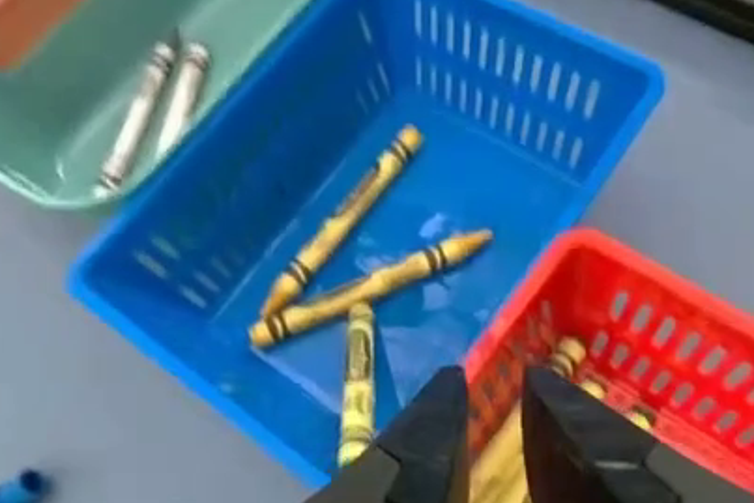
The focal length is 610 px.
finger alignment to the blue basket @ <412, 49> ... left: 2 centimeters, up: 6 centimeters
EE vertical move in image to aim at the green tray @ <27, 120> ... up
fingertip plane to the green tray @ <27, 120> ... 15 centimeters
